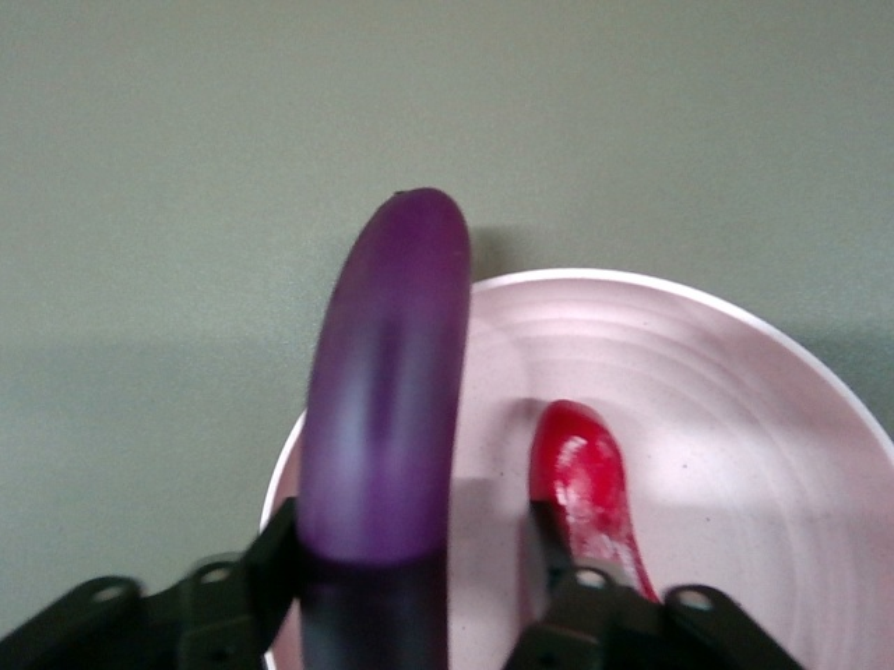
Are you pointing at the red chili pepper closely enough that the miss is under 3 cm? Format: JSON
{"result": false}

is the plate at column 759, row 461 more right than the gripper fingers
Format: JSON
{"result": true}

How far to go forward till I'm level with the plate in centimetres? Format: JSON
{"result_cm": 0.8}

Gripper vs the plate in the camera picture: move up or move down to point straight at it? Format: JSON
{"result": "up"}

